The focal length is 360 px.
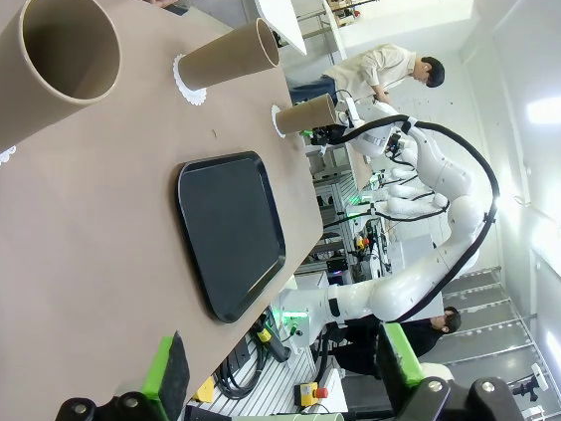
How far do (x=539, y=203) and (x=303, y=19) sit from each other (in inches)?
132.63

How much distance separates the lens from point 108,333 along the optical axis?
1.128 feet

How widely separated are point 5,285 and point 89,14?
0.231 meters

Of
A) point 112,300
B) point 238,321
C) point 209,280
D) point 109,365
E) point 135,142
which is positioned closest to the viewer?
point 109,365

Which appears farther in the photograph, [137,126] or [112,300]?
[137,126]

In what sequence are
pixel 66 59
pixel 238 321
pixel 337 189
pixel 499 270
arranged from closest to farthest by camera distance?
pixel 66 59
pixel 238 321
pixel 337 189
pixel 499 270

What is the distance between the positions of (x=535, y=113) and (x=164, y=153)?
3921 millimetres

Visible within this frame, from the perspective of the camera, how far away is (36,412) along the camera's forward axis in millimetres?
233

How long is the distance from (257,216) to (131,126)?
0.356 metres

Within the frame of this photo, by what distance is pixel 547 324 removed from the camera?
3.290 metres

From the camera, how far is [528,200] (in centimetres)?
356.7

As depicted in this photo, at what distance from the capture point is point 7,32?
0.475 ft

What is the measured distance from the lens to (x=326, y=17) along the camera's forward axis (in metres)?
3.567

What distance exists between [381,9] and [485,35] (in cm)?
137.7

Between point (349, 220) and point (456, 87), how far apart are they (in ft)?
11.353

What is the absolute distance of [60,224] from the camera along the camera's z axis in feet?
1.037

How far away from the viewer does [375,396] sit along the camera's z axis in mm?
3192

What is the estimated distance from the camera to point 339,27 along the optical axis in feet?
12.745

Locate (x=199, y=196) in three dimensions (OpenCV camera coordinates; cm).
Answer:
(-12.8, -2.2, 56.2)

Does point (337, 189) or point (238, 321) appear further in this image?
point (337, 189)

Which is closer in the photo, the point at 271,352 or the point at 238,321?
the point at 238,321

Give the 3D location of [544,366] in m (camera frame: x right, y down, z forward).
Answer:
(3.006, 1.778, 3.044)

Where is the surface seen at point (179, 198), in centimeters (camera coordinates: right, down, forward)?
(-14.2, -1.7, 49.6)
